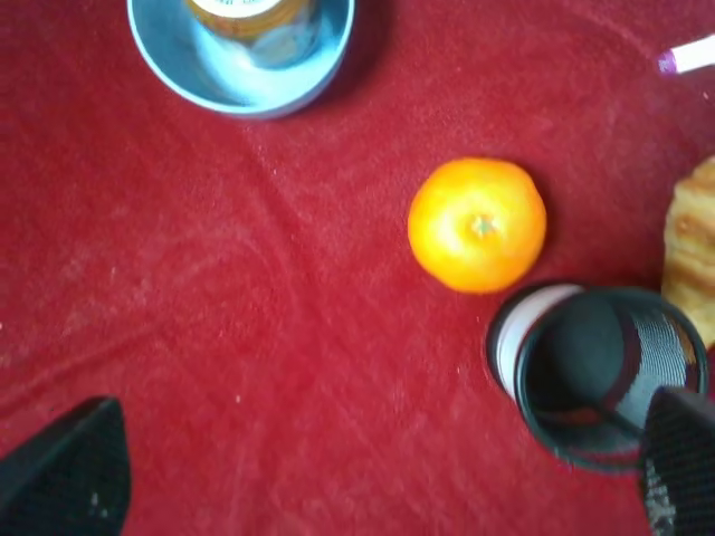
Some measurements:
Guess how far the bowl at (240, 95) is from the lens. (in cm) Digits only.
39.2
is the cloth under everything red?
yes, it's red
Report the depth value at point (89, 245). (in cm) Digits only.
40.7
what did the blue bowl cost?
can't tell from a photo
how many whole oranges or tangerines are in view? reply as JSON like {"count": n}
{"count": 1}
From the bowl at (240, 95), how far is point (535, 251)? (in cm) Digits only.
18.8
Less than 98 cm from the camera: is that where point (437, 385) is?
yes
